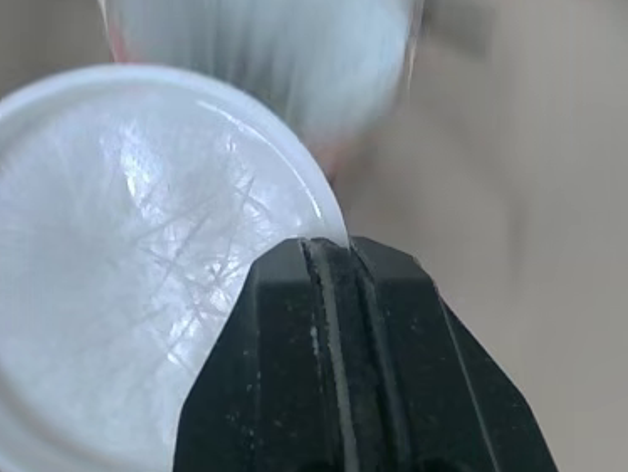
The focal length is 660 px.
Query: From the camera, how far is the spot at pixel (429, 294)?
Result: 7.3 cm, roughly.
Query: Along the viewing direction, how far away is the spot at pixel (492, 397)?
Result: The camera is 6.6 cm from the spot at pixel (492, 397).
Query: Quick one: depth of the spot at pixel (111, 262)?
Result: Somewhere near 10.9 cm.
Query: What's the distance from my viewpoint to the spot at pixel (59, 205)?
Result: It's about 10.7 cm away.
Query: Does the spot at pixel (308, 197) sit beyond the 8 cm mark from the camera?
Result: yes
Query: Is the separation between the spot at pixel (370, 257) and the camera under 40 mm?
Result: no
